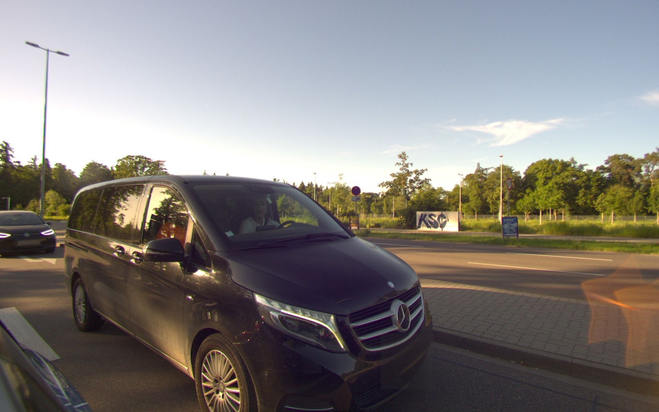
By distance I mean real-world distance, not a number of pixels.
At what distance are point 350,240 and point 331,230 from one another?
33 centimetres

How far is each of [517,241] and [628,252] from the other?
150 inches

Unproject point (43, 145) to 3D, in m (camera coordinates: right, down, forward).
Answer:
(-18.84, -3.88, 22.97)

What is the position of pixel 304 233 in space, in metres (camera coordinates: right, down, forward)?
(-0.19, 0.27, 3.22)

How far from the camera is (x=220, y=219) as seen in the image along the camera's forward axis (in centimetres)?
420

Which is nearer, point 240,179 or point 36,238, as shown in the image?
point 240,179

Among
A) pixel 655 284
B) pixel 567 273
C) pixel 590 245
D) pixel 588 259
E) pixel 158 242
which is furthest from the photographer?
pixel 590 245

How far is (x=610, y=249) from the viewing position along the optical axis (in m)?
12.9

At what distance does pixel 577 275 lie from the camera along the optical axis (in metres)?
7.45

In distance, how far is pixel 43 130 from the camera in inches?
904

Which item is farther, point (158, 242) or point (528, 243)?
point (528, 243)

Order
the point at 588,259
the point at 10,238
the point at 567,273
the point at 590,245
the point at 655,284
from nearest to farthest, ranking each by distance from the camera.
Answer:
the point at 655,284
the point at 567,273
the point at 588,259
the point at 10,238
the point at 590,245

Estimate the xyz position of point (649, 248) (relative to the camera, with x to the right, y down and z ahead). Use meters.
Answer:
(12.17, 1.57, 12.81)

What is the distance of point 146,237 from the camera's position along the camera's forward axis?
3.43 meters

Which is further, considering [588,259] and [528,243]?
[528,243]

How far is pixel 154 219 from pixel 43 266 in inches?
336

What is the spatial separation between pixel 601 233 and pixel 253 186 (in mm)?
23568

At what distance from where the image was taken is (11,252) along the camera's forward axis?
1185cm

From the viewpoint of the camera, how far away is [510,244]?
49.6 feet

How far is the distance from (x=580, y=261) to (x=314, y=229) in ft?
31.9

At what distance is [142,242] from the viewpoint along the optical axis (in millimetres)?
3403

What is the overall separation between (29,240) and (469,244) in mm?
17646

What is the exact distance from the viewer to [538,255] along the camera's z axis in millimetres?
11008
